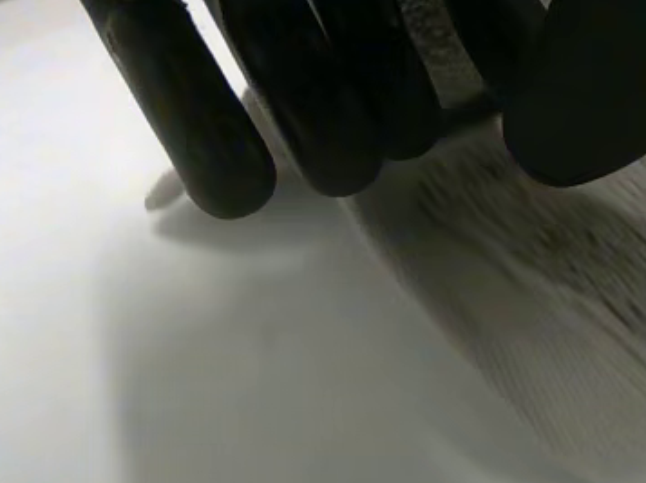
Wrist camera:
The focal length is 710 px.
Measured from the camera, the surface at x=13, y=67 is 40.6 centimetres away.
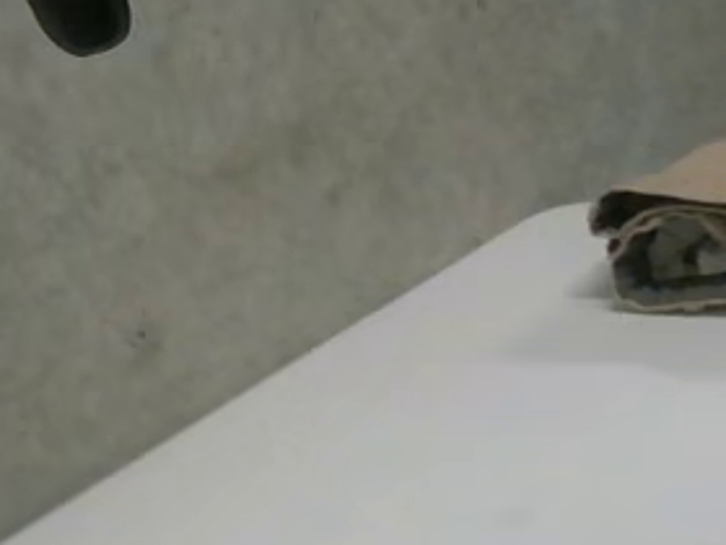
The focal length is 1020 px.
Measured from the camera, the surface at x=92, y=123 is 72.5 centimetres away.
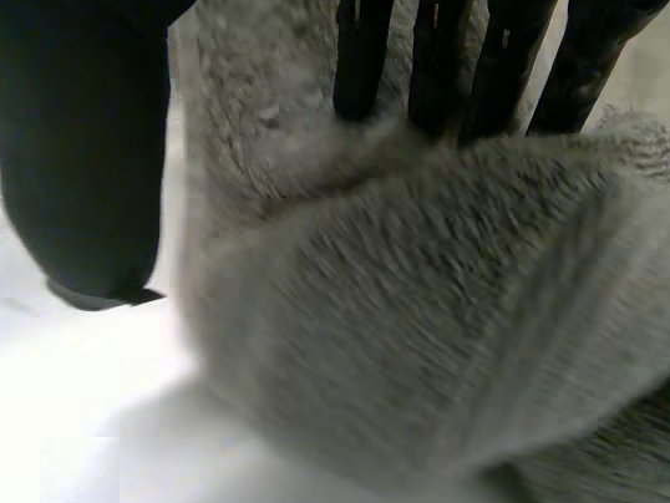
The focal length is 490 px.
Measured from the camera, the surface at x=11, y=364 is 15.7 centimetres away.
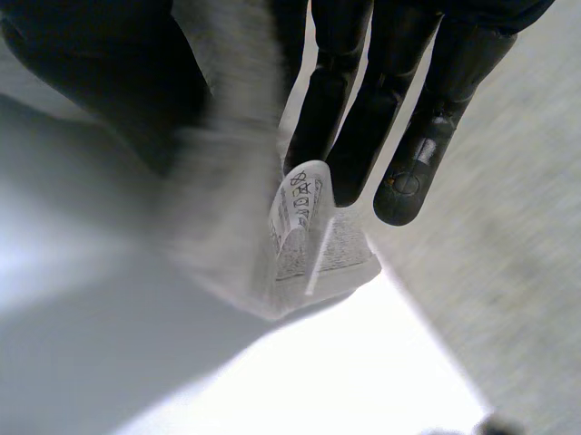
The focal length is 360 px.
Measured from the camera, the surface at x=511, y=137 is 47.3 centimetres away.
